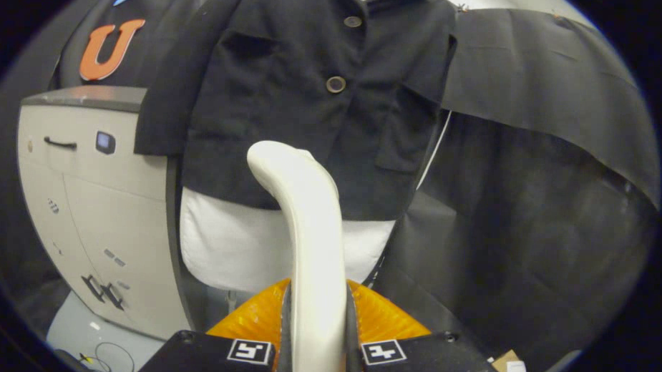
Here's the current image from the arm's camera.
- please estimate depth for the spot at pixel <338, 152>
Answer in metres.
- In this image, the depth of the spot at pixel <338, 152> is roughly 0.310m.
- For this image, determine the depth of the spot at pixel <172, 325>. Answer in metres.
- The distance between the lens and the spot at pixel <172, 325> is 0.350m.
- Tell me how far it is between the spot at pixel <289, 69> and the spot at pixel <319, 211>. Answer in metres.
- The distance of the spot at pixel <289, 69> from the spot at pixel <319, 211> is about 0.209m.
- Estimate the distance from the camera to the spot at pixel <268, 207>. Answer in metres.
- The camera sees the spot at pixel <268, 207> at a depth of 0.277m.
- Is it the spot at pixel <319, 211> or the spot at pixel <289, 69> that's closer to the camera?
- Depth-wise, of the spot at pixel <319, 211> and the spot at pixel <289, 69>, the nearer is the spot at pixel <319, 211>.
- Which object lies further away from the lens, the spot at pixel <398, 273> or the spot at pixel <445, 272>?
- Of the spot at pixel <398, 273> and the spot at pixel <445, 272>, the more distant from the viewpoint is the spot at pixel <398, 273>.
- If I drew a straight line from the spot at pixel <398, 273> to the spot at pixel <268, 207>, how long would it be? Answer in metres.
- The distance separating the spot at pixel <398, 273> and the spot at pixel <268, 207> is roughly 0.916m.
